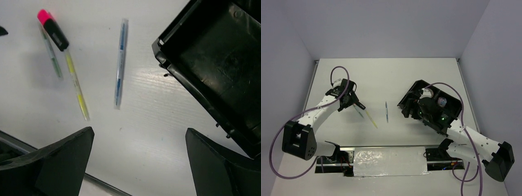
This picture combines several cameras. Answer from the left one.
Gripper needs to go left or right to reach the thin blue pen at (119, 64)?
left
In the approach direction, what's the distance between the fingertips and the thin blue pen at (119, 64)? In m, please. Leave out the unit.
0.174
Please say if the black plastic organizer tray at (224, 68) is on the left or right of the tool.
right
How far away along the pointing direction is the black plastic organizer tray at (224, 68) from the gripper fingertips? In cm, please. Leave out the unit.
11.2
